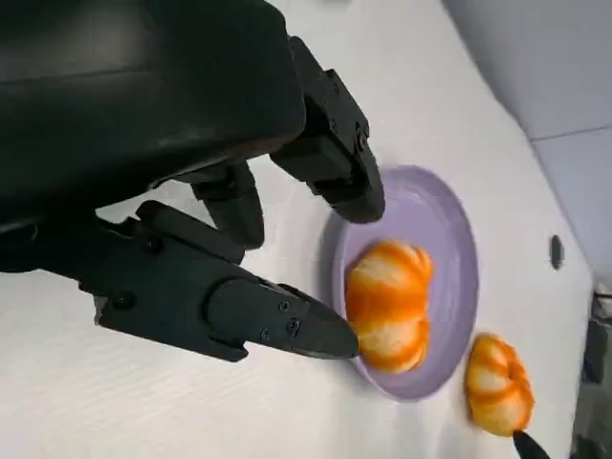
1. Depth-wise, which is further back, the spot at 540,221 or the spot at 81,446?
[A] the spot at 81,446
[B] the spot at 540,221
[B]
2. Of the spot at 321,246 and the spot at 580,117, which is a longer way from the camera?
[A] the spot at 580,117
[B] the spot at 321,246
[A]
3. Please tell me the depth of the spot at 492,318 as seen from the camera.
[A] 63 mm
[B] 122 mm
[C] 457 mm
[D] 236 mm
[C]
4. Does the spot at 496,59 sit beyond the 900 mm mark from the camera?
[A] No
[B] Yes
[A]
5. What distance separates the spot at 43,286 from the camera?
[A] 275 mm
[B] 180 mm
[B]
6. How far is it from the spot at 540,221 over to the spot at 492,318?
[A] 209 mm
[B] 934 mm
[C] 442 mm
[A]
